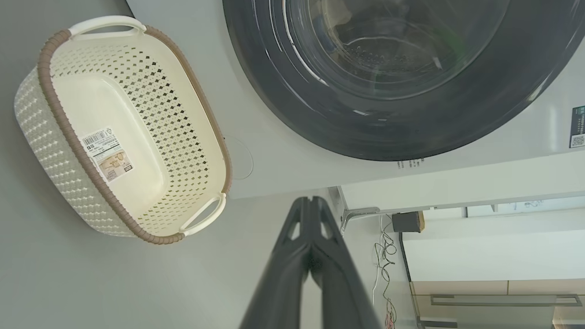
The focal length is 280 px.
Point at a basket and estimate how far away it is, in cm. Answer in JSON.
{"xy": [169, 113], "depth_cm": 49.6}
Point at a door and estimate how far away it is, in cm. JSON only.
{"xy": [545, 78], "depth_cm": 35.3}
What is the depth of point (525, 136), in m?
0.42
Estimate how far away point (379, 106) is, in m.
0.46
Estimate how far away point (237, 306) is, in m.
0.68
